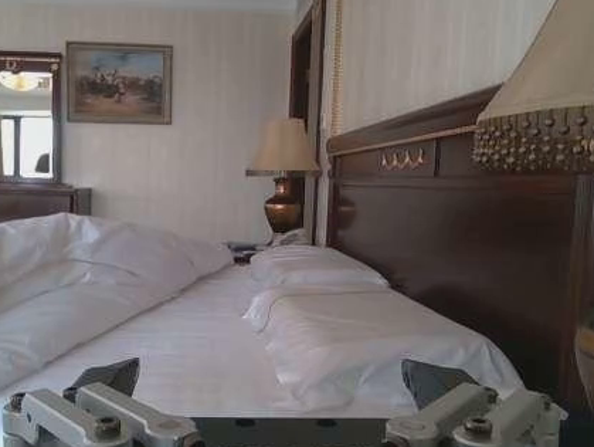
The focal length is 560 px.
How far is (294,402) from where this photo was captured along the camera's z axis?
989 mm

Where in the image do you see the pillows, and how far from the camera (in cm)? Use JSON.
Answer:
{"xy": [323, 324], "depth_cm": 116.3}

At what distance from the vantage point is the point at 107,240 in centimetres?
143.7

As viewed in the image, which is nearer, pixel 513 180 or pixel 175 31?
pixel 513 180

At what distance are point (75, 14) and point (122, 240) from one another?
3258 millimetres

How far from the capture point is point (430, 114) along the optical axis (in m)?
1.550

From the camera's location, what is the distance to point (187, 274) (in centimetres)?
186.9

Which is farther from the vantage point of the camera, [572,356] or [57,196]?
[57,196]

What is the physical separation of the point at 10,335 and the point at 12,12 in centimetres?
378.8

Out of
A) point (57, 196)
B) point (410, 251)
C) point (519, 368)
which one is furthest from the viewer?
point (57, 196)

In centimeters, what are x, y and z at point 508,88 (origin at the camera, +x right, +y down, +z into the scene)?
(19.5, -12.5, 53.8)

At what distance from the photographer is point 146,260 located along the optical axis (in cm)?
159.8

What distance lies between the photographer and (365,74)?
2.389m

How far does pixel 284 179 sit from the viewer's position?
3.170 m

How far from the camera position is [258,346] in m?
1.311

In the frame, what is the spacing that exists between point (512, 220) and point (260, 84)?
3426mm

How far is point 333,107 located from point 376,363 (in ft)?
6.851

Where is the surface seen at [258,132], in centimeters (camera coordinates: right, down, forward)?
(-30.8, -70.7, 436.3)
